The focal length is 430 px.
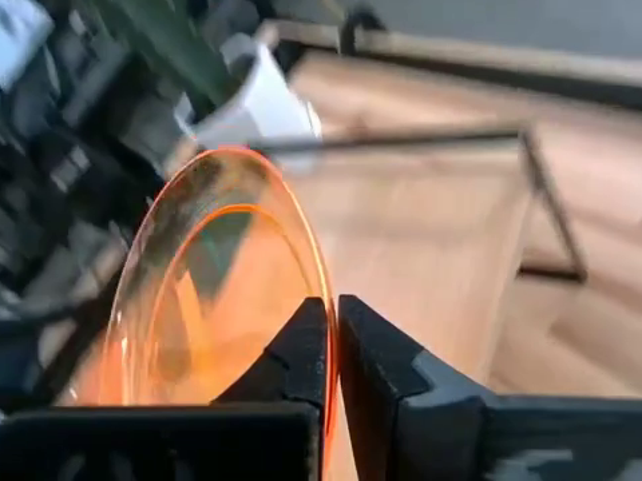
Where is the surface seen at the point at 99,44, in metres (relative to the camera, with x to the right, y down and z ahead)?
(-0.488, -0.432, 0.918)

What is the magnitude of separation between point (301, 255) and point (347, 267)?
0.420ft

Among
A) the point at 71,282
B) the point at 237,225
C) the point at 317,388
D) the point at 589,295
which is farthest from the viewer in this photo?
the point at 71,282

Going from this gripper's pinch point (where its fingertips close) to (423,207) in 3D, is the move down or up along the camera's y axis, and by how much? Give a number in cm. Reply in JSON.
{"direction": "up", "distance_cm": 3.8}

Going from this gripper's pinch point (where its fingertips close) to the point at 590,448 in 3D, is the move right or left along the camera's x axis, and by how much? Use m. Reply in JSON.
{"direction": "right", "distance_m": 0.019}

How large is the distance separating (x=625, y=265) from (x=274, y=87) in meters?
0.366

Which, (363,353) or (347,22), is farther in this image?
(347,22)

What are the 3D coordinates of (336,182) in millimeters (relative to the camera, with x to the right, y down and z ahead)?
(10, -40, 302)

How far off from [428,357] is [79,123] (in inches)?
37.95

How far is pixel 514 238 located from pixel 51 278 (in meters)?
0.983

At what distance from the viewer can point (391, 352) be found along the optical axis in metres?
0.075

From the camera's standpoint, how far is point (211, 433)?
0.034 m

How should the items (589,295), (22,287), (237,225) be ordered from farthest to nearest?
(22,287) > (589,295) > (237,225)

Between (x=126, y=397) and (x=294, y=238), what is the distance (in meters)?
0.099

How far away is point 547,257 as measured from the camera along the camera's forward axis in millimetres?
348

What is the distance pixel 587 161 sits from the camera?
14.45 inches

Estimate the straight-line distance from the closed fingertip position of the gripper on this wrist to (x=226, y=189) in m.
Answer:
0.077

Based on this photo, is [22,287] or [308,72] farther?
[22,287]

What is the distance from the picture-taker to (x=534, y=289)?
0.346m

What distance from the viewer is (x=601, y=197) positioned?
34.9 cm

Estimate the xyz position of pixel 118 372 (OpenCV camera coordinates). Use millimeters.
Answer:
(-86, 56, 178)

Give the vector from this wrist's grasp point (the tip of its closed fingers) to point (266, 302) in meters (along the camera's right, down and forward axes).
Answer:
(-0.022, 0.003, 0.039)

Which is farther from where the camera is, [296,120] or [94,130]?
[94,130]

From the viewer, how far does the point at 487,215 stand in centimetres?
22.9

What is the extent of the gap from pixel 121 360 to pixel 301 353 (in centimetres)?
13.8

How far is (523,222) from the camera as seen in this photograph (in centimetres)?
21.9

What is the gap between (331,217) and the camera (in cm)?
29.0
